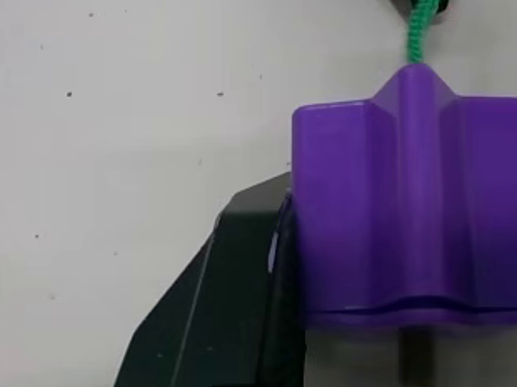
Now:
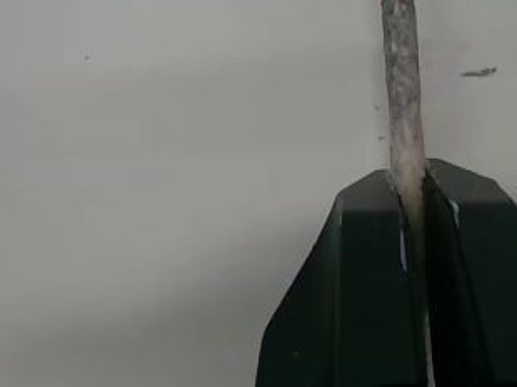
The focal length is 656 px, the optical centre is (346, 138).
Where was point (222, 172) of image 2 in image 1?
hidden
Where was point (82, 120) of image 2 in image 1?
[7, 310]
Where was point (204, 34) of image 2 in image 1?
[154, 215]
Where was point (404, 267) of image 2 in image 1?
on the gripper
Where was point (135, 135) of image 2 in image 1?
[65, 332]
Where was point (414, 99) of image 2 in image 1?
moved
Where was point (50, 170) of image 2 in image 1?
out of view
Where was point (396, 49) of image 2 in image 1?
moved
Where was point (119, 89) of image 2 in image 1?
[53, 275]
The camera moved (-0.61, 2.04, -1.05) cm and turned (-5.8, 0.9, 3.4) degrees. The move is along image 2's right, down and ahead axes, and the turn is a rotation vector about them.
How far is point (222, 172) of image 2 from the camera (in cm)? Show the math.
Match in image 1: hidden, so can't triangulate
Depth by eye ≈ 10.0 cm
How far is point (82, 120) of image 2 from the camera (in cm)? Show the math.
Match in image 1: (7, 310)
Lens distortion: small
With the camera's turn undone = (7, 310) rotated by (5.8, -0.9, -3.4) degrees = (10, 261)
Disparity in y = 261 − 120 = 141 px
Pixels from centre = 261 − 138 = 123 px
Depth = (focal length × move down − pixels from centre × move ahead) / disparity = (656 × 2.04 − 123 × (-1.05)) / 141 = (1338.24 − (-129.15)) / 141 = 1467.39 / 141 = 10.4 cm
